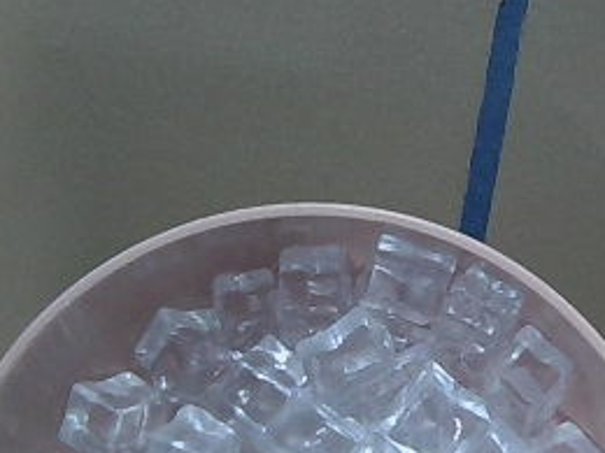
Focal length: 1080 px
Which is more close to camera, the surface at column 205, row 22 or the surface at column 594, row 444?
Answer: The surface at column 594, row 444.
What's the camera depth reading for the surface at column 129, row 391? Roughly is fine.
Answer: Approximately 35 centimetres.
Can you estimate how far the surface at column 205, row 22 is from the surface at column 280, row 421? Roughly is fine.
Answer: Approximately 14 centimetres.
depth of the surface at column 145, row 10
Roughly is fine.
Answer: Approximately 39 centimetres.
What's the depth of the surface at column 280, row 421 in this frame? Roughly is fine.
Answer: Approximately 33 centimetres.
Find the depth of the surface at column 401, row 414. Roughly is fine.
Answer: Approximately 33 centimetres.
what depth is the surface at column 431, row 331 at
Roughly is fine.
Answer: Approximately 32 centimetres.
